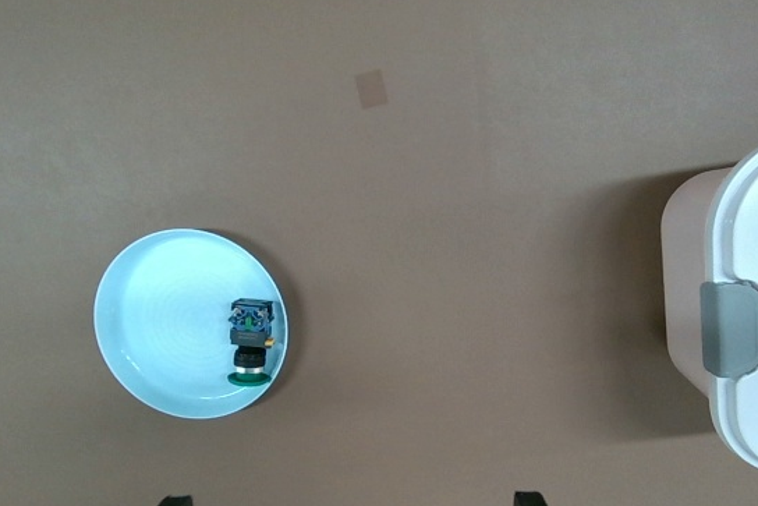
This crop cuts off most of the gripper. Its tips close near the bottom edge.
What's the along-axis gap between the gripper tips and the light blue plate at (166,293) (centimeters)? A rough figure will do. 36 centimeters
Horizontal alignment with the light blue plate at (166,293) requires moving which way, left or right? left
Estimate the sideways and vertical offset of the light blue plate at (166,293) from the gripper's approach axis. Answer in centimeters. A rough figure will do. left by 21 centimeters / up by 4 centimeters
